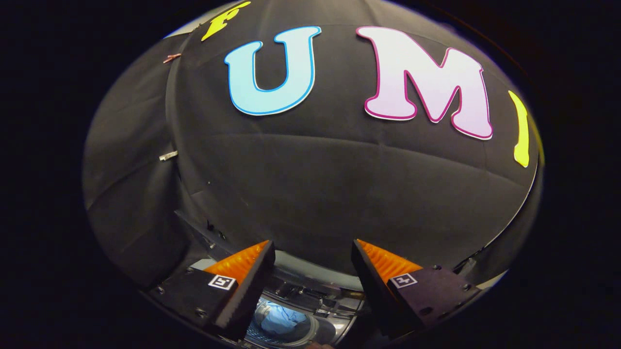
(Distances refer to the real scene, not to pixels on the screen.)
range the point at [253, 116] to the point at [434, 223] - 598 mm.
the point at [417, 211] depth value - 331 mm.
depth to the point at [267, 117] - 366 mm.
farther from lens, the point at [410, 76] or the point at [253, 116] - The point at [253, 116].
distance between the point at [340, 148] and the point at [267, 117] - 208 mm.
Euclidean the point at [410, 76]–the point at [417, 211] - 356 mm.
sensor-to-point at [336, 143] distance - 337 mm.
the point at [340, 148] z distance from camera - 340 mm.
